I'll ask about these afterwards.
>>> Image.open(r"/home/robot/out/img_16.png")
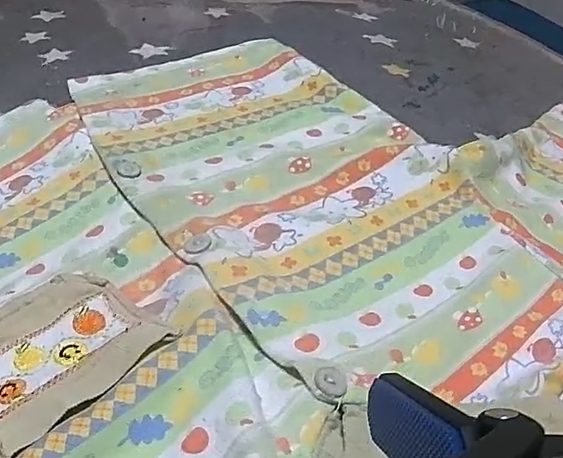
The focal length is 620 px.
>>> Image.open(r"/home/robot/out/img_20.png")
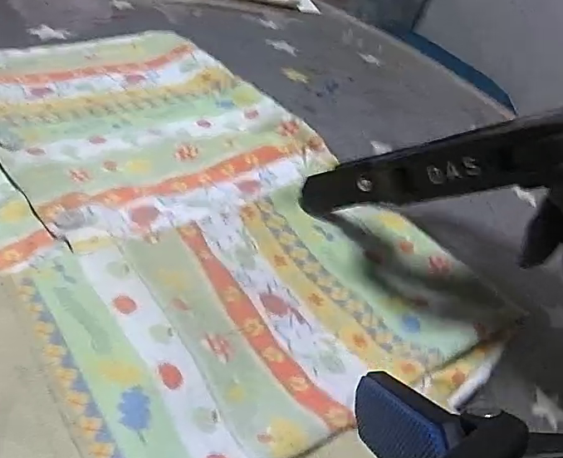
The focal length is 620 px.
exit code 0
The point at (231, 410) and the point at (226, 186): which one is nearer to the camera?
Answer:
The point at (231, 410).
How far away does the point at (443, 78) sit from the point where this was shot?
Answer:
About 56.4 centimetres.
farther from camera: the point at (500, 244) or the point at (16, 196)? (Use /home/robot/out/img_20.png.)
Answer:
The point at (500, 244).
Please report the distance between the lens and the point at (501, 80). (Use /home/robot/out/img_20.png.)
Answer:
About 163.8 centimetres.
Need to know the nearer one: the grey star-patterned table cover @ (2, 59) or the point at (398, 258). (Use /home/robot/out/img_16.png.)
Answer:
The point at (398, 258).
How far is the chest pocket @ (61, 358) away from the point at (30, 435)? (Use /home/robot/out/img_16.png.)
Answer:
About 3.7 centimetres.
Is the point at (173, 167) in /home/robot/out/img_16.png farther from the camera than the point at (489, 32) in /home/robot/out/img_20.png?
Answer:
No.
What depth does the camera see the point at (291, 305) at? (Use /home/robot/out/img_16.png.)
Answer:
About 24.8 centimetres.
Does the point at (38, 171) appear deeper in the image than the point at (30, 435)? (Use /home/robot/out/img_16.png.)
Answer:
Yes.
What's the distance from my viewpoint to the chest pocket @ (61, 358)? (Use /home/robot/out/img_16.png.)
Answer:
About 21.9 centimetres.
